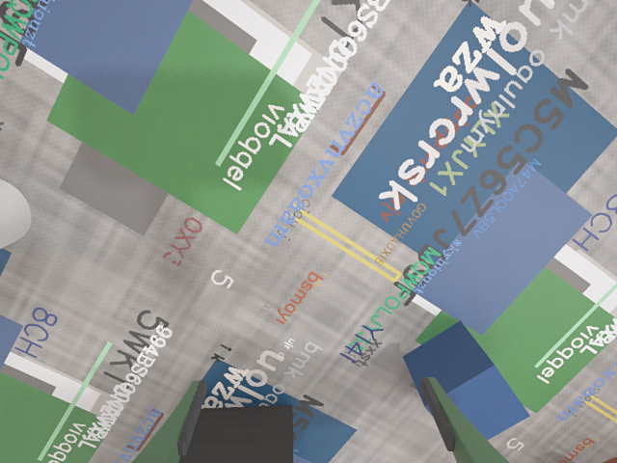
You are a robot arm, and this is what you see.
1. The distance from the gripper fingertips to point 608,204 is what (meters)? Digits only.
0.139
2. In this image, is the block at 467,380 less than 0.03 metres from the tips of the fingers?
nope
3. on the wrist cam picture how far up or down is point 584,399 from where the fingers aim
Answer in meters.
down by 0.039
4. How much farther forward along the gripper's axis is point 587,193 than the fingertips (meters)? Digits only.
0.031
